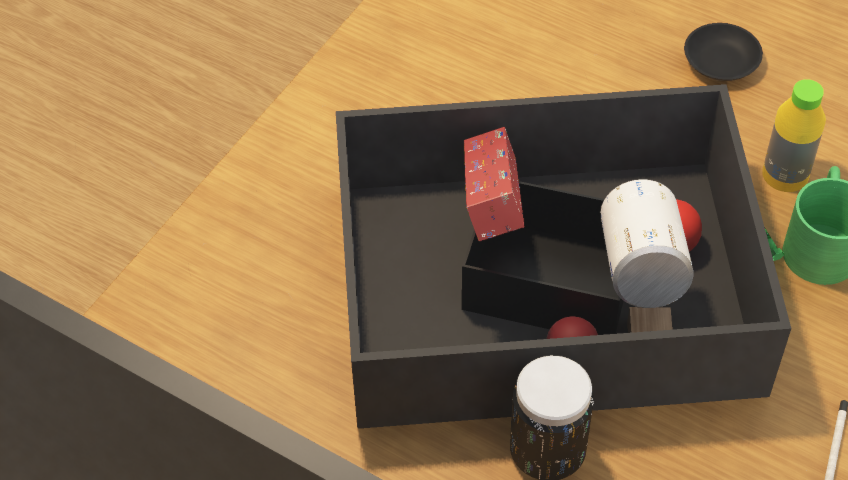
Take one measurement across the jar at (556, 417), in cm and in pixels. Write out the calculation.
True size ~ 6.9 cm
Edges: (512, 415), (590, 420)
Apparent size = sqrt((590 - 512)**2 + (420 - 415)**2) = 78 px
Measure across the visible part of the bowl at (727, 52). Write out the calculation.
True size ~ 8.6 cm
Edges: (685, 52), (762, 52)
Apparent size = 762 - 685 = 77 px
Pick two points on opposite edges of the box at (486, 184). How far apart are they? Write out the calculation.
True size ~ 4.8 cm
Edges: (466, 187), (517, 180)
Apparent size = sqrt((517 - 466)**2 + (187 - 180)**2) = 51 px
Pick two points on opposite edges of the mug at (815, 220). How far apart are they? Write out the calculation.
True size ~ 10.5 cm
Edges: (815, 180), (815, 283)
Apparent size = 283 - 180 = 103 px
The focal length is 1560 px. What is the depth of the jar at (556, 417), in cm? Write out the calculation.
Distance = focal length * true size / apparent size = 1560 * 6.9 / 78 = 138.0 cm
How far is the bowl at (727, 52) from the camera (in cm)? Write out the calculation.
Distance = focal length * true size / apparent size = 1560 * 8.6 / 77 = 174.2 cm
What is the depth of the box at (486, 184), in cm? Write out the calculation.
Distance = focal length * true size / apparent size = 1560 * 4.8 / 51 = 146.8 cm
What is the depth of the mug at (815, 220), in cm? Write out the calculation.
Distance = focal length * true size / apparent size = 1560 * 10.5 / 103 = 159.0 cm
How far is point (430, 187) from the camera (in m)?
1.668
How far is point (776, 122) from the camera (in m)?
1.607
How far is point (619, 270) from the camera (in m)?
1.420
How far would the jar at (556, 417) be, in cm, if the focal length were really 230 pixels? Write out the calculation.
Distance = focal length * true size / apparent size = 230 * 6.9 / 78 = 20.3 cm
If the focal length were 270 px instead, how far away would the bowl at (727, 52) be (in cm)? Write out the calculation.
Distance = focal length * true size / apparent size = 270 * 8.6 / 77 = 30.2 cm
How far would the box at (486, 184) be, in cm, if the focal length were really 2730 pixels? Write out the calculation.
Distance = focal length * true size / apparent size = 2730 * 4.8 / 51 = 256.9 cm
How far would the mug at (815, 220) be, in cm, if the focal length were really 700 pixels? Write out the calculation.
Distance = focal length * true size / apparent size = 700 * 10.5 / 103 = 71.4 cm
